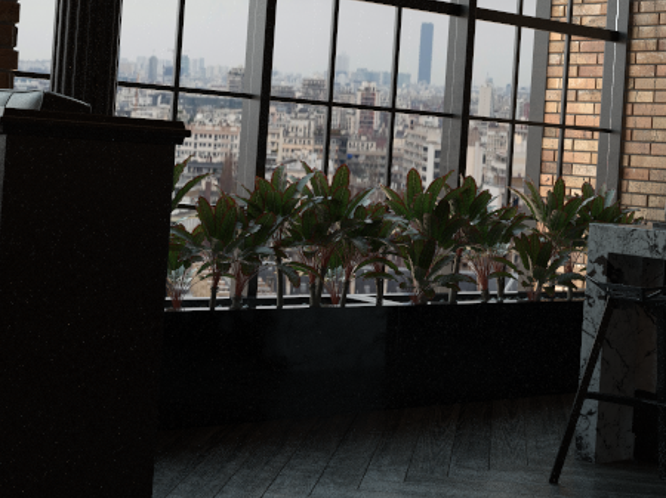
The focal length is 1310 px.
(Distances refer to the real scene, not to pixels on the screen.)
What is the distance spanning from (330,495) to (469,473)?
644 mm

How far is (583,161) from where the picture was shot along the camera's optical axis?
7.26 m

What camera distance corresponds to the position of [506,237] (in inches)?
256

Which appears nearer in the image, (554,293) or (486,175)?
(554,293)

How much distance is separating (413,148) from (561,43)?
1.20 m

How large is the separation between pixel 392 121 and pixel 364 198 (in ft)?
2.64

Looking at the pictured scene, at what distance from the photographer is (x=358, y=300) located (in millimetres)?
5873

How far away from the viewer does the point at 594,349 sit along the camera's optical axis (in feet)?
15.4

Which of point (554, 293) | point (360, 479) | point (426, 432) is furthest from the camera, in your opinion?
point (554, 293)

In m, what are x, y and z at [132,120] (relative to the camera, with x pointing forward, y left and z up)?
(3.06, 0.47, 0.30)

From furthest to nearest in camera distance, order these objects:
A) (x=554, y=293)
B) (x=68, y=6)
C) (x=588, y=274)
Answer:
(x=554, y=293), (x=588, y=274), (x=68, y=6)

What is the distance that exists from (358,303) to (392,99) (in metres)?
1.10

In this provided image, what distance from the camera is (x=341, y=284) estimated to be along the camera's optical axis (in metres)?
6.30

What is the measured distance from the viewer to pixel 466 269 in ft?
22.3

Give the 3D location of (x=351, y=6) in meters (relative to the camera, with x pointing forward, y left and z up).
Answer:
(6.17, -0.09, 1.15)

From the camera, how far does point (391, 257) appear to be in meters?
6.47

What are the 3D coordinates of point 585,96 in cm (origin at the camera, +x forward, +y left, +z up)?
(723, -140, 85)

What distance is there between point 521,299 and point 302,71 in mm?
1667

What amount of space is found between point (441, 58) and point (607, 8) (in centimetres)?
129

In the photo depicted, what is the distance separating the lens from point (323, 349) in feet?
18.1

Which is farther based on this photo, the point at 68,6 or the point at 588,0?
the point at 588,0

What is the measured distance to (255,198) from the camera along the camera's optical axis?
17.8ft

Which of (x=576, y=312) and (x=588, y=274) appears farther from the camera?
(x=576, y=312)
